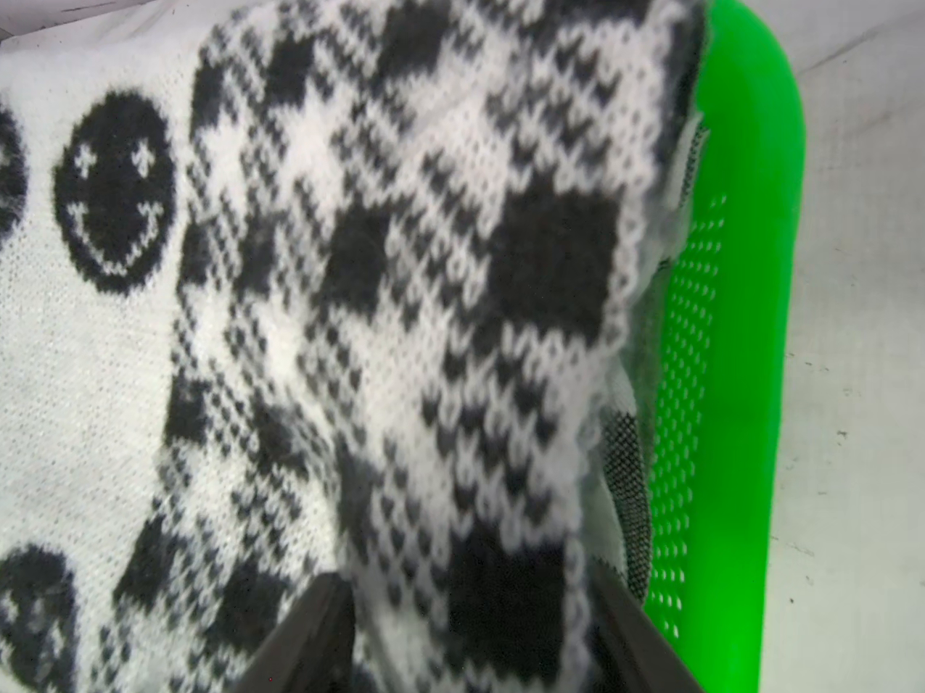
**Is the houndstooth cloth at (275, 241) sitting left or right of the fingertips?
(A) left
(B) right**
A

**Which direction and how far sideways to align the fingertips with the green basket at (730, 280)?
(A) right 0.077m
(B) left 0.077m**
A

**Ignoring left-right and up-down, how far ahead of the fingers along the gripper's axis is the green basket?
(A) 0.129m
(B) 0.069m
(C) 0.242m**
B

